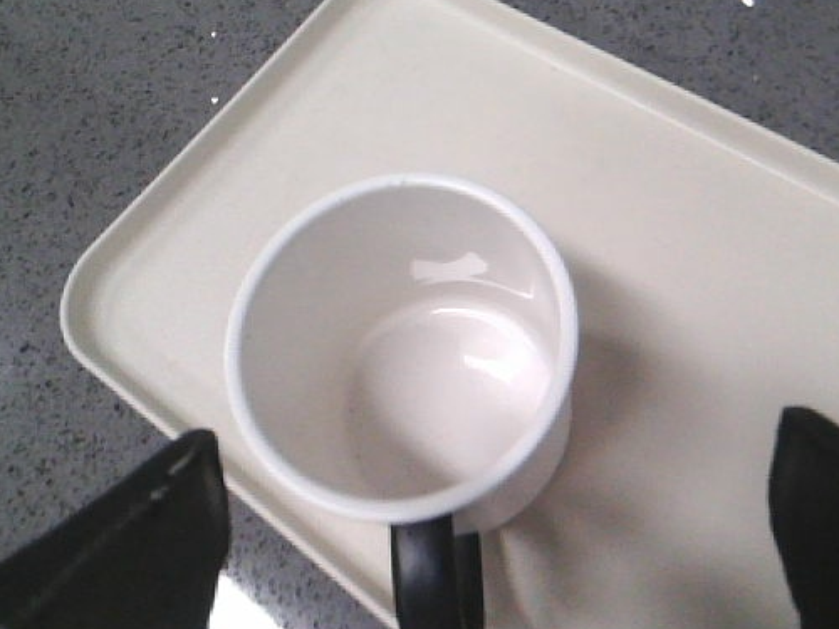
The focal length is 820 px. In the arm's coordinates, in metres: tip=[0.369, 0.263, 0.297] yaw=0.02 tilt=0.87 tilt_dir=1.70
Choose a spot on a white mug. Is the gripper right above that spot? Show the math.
White mug: at (401, 349)
Where the gripper would land: (583, 610)
Error right in the picture ≈ -0.060 m
Error up in the picture ≈ 0.090 m
Picture right, in the arm's axes = (cos(yaw), sin(yaw)) = (cos(0.02), sin(0.02)) = (1.000, 0.020)
Picture up, in the arm's axes = (-sin(yaw), cos(yaw)) = (-0.020, 1.000)
Move = error right · picture right + error up · picture up = -0.060 · (1.000, 0.020) + 0.090 · (-0.020, 1.000) = (-0.062, 0.089) m
New position = tip + move = (0.369, 0.263) + (-0.062, 0.089) = (0.307, 0.352) m
Length of the move = √((-0.062)² + 0.089²) = 0.108 m
Lined up (within 0.02 m)? 0.108 ≥ 0.02, so no
